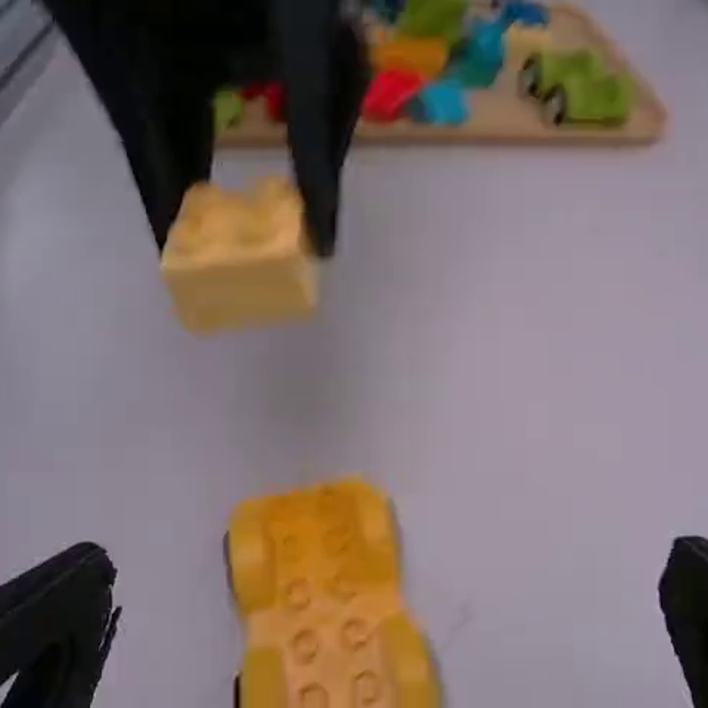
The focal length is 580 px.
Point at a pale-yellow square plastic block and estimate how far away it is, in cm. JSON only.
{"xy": [239, 266], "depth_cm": 12.6}
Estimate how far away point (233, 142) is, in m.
0.402
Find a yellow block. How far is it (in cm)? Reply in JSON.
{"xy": [422, 55], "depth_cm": 46.3}
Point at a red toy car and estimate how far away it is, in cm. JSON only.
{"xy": [393, 87], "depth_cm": 43.9}
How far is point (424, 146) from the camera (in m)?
0.417
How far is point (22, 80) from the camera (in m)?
0.443
